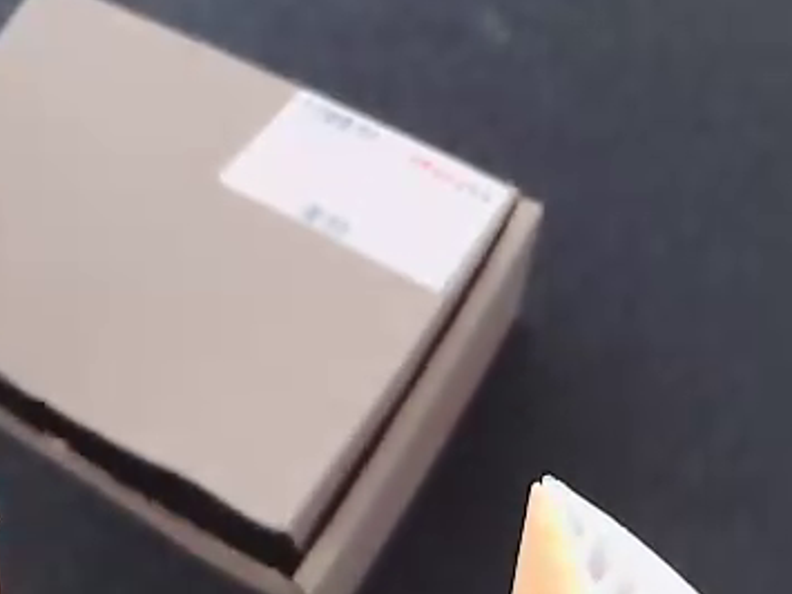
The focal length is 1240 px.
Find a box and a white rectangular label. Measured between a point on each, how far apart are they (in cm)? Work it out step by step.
Box: at (215, 289), depth ≈ 32.9 cm
White rectangular label: at (349, 177), depth ≈ 33.9 cm
Gap in the image plane ≈ 4.8 cm
Depth gap = 33.9 − 32.9 = 1.0 cm
Straight-line distance = √(gap in the image plane² + depth gap²) = √(4.8² + 1.0²) = 4.9 cm
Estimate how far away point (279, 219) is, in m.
0.334
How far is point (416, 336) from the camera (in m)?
0.317
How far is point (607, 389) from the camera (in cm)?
40.3
